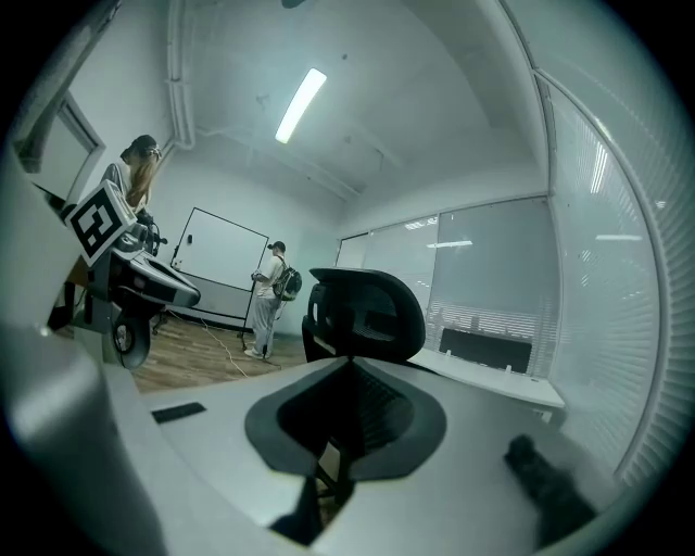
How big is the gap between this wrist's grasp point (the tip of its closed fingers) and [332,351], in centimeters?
24.4

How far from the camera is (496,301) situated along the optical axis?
1.22 m

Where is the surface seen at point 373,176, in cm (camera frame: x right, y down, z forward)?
(47.1, -218.1, 320.5)

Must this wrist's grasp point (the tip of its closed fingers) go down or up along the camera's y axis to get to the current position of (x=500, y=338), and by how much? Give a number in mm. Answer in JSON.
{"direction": "down", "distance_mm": 488}

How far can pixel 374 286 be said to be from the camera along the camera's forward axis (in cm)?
30.3

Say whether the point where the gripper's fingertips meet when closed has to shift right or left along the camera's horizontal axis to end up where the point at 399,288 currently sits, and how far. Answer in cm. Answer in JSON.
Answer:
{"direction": "right", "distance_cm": 9.2}

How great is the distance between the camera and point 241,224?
2.58 metres

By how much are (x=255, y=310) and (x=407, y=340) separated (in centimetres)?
230.4

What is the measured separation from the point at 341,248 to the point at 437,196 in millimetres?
2192

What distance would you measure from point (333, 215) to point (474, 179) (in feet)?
9.57

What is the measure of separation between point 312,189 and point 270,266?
2.28 meters

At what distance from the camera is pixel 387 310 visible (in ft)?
0.98

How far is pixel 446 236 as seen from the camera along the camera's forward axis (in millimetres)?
1784

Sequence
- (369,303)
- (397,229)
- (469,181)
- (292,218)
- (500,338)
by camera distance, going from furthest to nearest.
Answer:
(292,218) → (397,229) → (469,181) → (500,338) → (369,303)

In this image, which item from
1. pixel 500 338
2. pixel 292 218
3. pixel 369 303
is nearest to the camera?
pixel 369 303

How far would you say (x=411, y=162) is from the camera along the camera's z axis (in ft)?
8.43

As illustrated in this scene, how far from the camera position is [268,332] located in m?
2.08

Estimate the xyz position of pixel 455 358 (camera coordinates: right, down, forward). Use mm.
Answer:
(1015, 795, 1346)

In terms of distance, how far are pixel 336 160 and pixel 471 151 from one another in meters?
2.41

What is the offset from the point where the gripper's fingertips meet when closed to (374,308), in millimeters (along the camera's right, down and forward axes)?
(51, 8, 203)

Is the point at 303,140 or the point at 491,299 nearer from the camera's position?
the point at 491,299

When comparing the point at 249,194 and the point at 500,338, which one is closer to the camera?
the point at 500,338

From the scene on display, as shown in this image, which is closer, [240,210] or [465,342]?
[465,342]

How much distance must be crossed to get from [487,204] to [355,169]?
2609 mm

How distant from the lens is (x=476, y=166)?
160.3 centimetres

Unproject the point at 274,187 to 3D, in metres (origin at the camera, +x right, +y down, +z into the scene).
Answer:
(-1.550, -1.816, 2.889)

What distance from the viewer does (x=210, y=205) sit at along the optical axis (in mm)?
2213
